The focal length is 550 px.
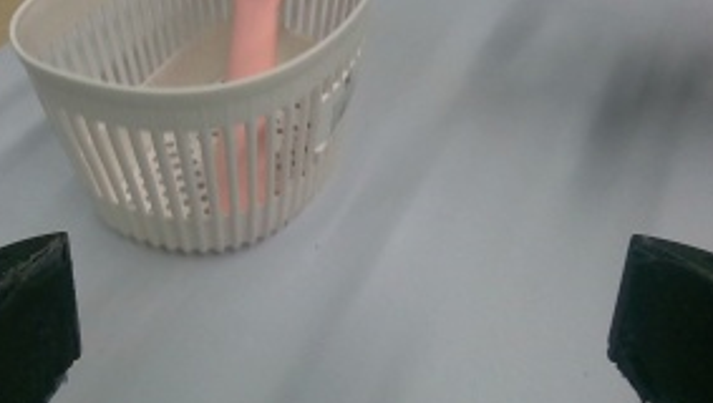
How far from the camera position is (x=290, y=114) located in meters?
0.207

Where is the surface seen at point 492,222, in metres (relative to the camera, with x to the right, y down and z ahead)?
(0.067, 0.011, 0.283)

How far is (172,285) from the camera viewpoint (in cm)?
23.6

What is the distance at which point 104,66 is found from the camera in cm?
25.4

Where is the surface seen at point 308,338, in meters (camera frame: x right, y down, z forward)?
(-0.021, 0.058, 0.229)

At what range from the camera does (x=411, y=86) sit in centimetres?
34.6

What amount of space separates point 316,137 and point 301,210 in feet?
0.165

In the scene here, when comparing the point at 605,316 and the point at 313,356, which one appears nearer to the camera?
the point at 313,356

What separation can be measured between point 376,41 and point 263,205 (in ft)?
0.599

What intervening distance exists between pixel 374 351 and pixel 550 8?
31.0cm

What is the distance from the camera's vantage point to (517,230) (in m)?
0.282

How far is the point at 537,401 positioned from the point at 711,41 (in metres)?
0.318

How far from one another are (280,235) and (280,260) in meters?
0.015

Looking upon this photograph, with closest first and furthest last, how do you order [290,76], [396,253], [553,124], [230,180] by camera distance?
[290,76], [230,180], [396,253], [553,124]

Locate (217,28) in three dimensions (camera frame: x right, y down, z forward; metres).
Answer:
(-0.080, -0.100, 0.309)

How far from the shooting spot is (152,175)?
210 mm

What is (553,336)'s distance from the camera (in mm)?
245

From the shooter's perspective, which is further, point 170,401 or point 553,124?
point 553,124

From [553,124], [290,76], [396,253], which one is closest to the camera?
[290,76]

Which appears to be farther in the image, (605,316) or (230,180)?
(605,316)

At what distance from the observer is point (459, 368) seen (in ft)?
0.754

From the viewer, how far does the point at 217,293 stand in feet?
0.777

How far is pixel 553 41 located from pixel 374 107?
148 millimetres
